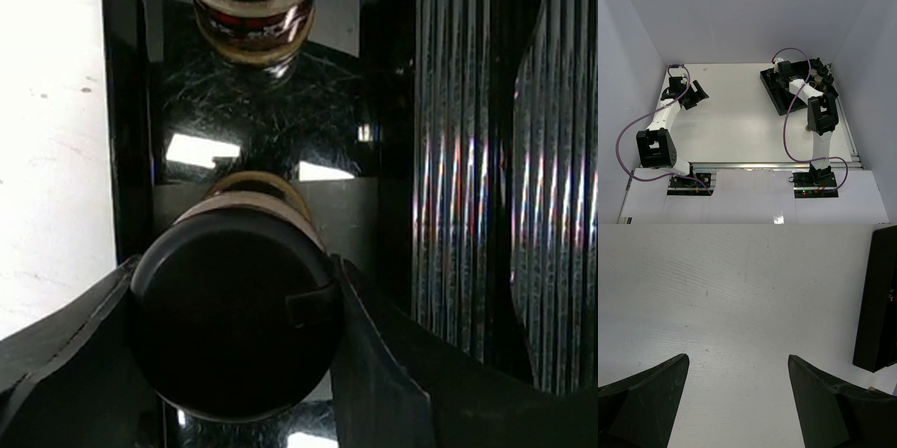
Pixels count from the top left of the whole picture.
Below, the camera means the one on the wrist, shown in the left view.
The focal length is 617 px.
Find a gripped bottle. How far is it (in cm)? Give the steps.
Location: (231, 314)
Edge pixels: (185, 211), (284, 408)
Size in the image = sqrt((284 - 185)^2 + (408 - 211)^2) = 220 px
Real size ≈ 4.2 cm
Depth = focal length * real size / size in the image = 617 * 4.2 / 220 = 11.8 cm
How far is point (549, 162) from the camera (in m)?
0.208
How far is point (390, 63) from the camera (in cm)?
21.3
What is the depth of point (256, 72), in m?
0.215
